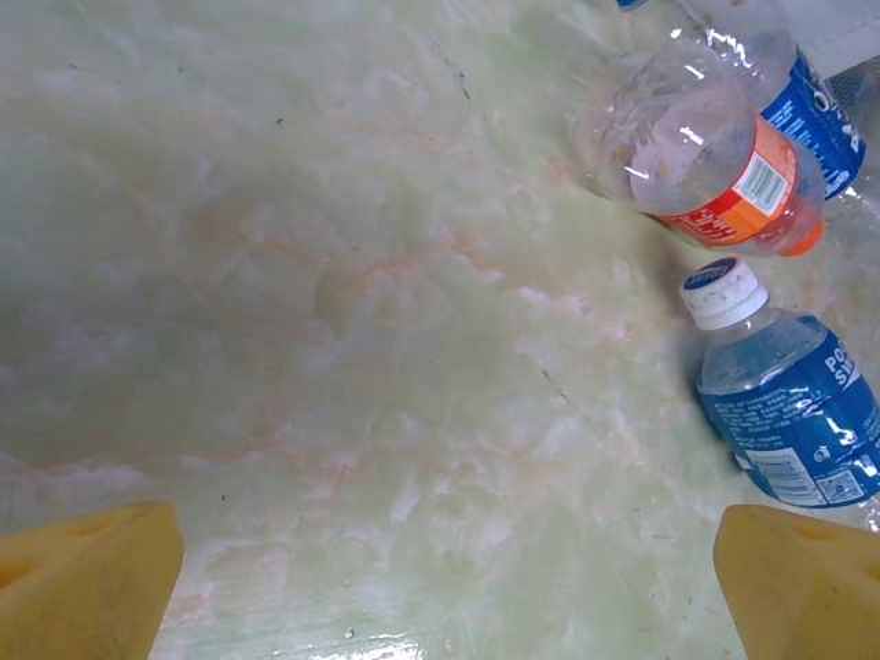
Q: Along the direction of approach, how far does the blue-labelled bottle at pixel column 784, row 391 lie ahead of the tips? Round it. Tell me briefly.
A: Still 12cm.
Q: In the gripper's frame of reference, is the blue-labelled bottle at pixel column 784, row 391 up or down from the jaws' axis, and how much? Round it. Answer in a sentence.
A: Shift 6cm down.
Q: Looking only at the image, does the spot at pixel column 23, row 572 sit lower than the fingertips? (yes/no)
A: Yes.
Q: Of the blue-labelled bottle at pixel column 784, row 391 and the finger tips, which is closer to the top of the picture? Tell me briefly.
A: The blue-labelled bottle at pixel column 784, row 391 is nearer the top of the picture than the finger tips.
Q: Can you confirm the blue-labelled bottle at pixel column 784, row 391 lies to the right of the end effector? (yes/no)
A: Yes.
